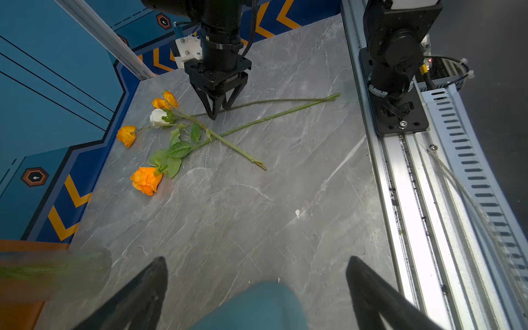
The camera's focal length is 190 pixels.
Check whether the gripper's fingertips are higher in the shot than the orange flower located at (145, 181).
no
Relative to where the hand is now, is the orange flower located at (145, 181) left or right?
left
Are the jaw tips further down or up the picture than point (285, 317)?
up
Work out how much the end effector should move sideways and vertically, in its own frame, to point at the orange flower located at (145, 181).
left by 24.4 cm, down by 13.5 cm
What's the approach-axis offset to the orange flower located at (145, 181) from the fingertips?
29.2 cm
